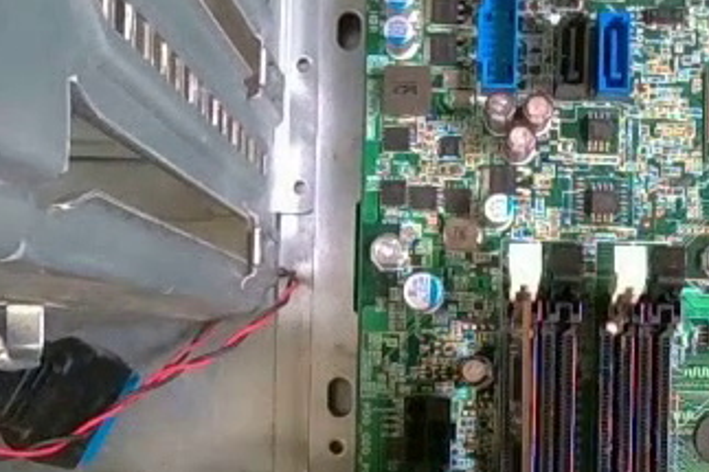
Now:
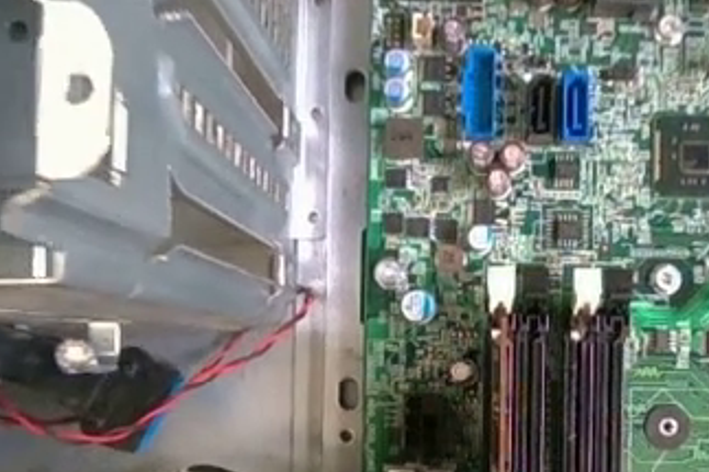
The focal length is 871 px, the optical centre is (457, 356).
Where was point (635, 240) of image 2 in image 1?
[683, 214]
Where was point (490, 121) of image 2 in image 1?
[511, 71]
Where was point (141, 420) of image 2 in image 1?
[81, 429]
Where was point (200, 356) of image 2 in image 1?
[162, 352]
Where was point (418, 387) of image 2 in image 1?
[422, 389]
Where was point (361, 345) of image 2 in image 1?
[354, 339]
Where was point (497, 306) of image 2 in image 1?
[519, 291]
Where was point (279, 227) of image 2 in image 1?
[256, 195]
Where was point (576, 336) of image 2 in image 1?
[613, 329]
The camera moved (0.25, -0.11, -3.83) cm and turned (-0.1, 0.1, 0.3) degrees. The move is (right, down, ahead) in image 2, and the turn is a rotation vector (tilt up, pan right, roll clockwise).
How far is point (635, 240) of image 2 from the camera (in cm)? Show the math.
In image 1: (683, 214)
Lens distortion: small
Without the rotation = (683, 214) rotated by (0.1, -0.1, -0.3) degrees = (681, 211)
Disparity in x = 681 − 635 = 46 px
Pixels from centre = 681 − 457 = 224 px
Depth = (focal length × move right − pixels from centre × move ahead) / disparity = (871 × 0.25 − 224 × (-3.83)) / 46 = (217.75 − (-857.92)) / 46 = 1075.67 / 46 = 23.4 cm
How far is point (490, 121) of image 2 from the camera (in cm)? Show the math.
In image 1: (511, 71)
Lens distortion: small
Without the rotation = (511, 71) rotated by (0.1, -0.1, -0.3) degrees = (508, 69)
Disparity in y = 69 − 121 = -52 px
Pixels from centre = 69 − 356 = -287 px
Depth = (focal length × move down − pixels from centre × move ahead) / disparity = (871 × (-0.11) − (-287) × (-3.83)) / (-52) = (-95.81 − 1099.21) / (-52) = -1195.02 / (-52) = 23.0 cm
